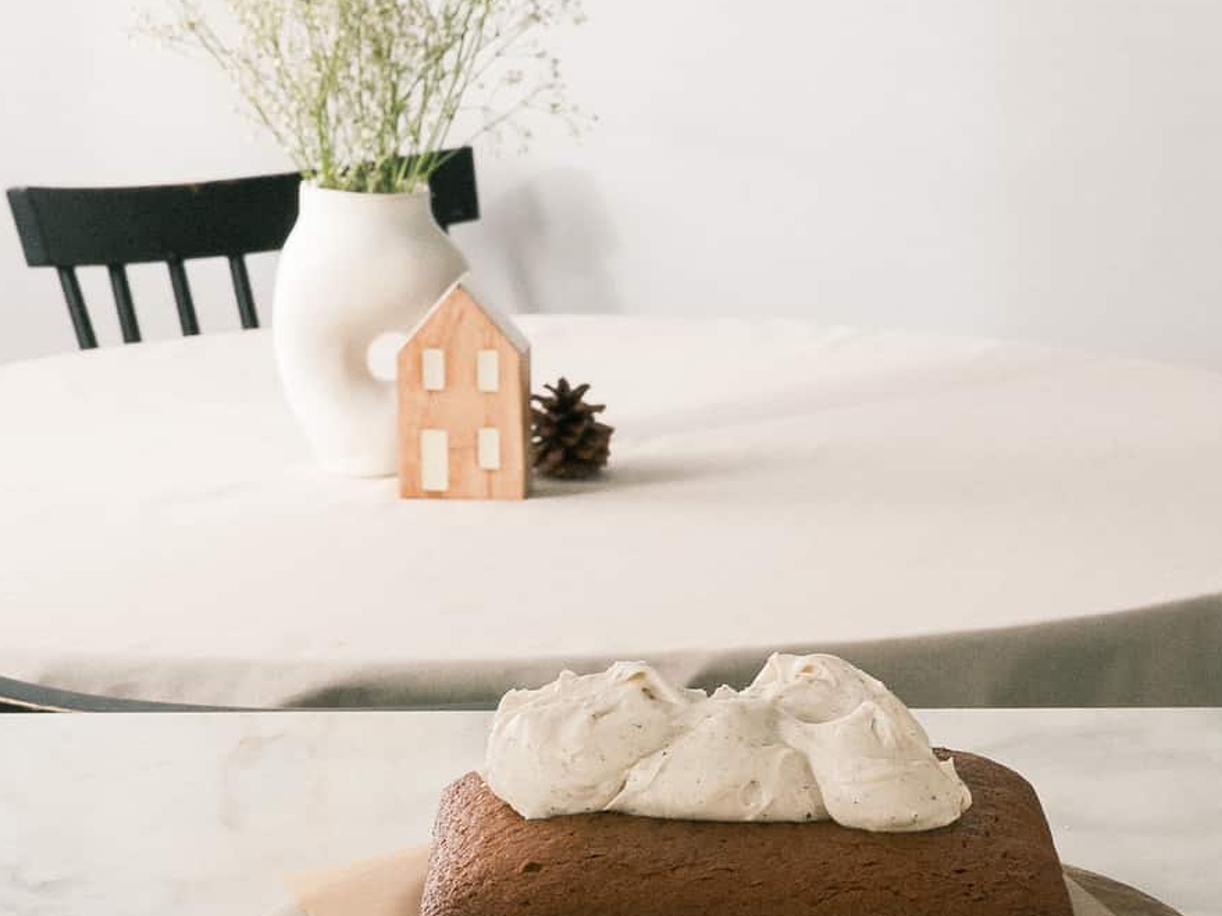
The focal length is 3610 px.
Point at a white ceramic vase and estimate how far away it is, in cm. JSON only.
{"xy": [355, 316], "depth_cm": 223.2}
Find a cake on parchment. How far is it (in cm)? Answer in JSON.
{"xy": [740, 881], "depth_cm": 123.7}
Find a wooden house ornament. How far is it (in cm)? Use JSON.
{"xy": [465, 401], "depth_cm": 219.6}
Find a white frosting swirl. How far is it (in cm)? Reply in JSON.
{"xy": [724, 749], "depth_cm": 127.0}
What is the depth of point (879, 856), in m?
1.248
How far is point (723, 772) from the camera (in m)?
1.264
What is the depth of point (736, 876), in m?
1.239
